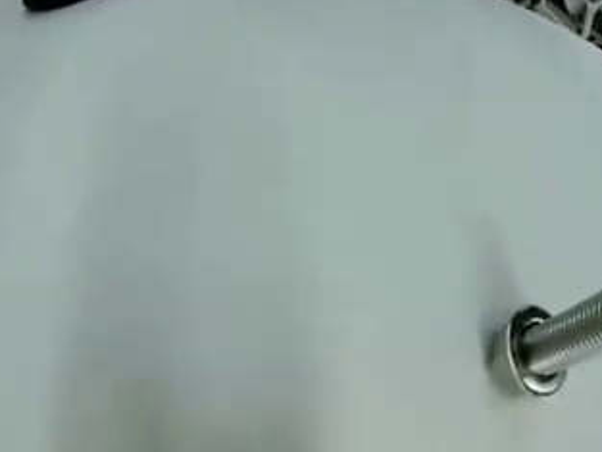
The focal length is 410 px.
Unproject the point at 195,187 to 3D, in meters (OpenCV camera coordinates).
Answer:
(-0.042, -0.016, 0.162)

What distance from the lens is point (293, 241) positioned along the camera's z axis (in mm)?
156

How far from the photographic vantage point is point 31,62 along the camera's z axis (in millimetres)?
197

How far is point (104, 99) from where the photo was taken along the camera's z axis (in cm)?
18.3

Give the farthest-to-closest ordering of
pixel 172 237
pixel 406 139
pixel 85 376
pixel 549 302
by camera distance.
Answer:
pixel 406 139 → pixel 549 302 → pixel 172 237 → pixel 85 376

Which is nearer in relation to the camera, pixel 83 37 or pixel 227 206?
pixel 227 206

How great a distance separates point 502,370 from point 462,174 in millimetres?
99

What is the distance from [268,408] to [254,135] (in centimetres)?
11.7

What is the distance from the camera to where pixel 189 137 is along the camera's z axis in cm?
17.6

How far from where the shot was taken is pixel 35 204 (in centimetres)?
14.6

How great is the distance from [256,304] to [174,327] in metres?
0.030

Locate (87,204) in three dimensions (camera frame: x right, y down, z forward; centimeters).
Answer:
(-8.5, -1.2, 15.0)

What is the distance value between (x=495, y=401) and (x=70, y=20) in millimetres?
322

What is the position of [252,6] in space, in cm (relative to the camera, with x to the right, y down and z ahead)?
(-2.3, -15.1, 24.9)

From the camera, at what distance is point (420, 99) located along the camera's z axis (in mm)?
222

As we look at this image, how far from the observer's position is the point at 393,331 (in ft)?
0.477

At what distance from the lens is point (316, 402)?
4.97 inches

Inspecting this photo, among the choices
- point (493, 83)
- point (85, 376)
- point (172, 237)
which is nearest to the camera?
point (85, 376)

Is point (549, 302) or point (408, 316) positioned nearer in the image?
point (408, 316)

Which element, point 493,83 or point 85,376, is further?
point 493,83

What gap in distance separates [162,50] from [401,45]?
0.492ft

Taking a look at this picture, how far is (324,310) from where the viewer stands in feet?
0.473
